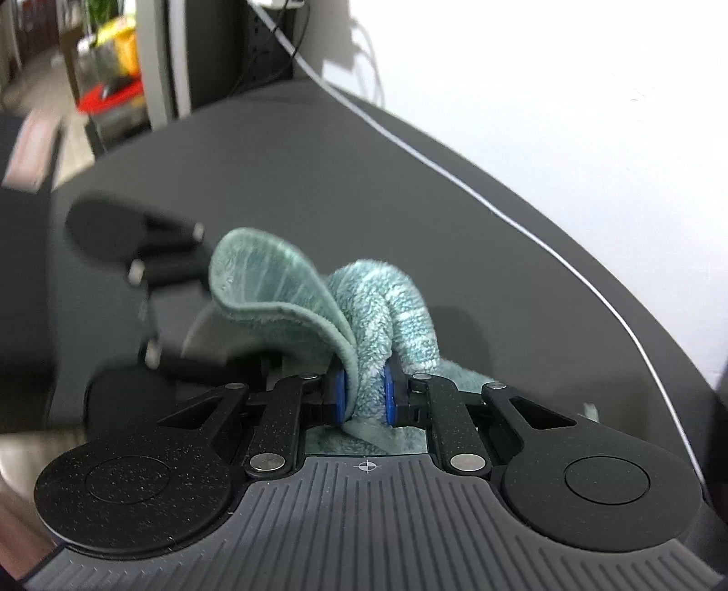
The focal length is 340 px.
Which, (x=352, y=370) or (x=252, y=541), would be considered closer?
(x=252, y=541)

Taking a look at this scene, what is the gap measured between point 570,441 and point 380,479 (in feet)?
0.14

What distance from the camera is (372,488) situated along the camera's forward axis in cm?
5.3

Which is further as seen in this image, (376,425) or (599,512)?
(376,425)

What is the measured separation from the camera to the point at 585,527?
0.04m

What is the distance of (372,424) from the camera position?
0.11m

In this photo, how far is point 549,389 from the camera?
223 mm

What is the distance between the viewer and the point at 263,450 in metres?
0.06

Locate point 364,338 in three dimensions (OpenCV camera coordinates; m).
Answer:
(-0.003, 0.014, 0.118)

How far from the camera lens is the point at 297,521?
0.147 feet

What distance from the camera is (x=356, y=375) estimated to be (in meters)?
0.11

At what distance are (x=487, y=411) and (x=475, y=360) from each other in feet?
0.49

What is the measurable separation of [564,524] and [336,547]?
0.120 ft

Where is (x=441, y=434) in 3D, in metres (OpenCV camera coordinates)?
(0.015, 0.030, 0.069)

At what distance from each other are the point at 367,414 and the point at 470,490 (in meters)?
0.06

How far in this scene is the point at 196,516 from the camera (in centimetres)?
4.1

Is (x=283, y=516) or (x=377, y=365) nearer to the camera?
(x=283, y=516)

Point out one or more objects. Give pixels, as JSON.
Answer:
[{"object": "bunched teal cloth", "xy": [382, 309]}]
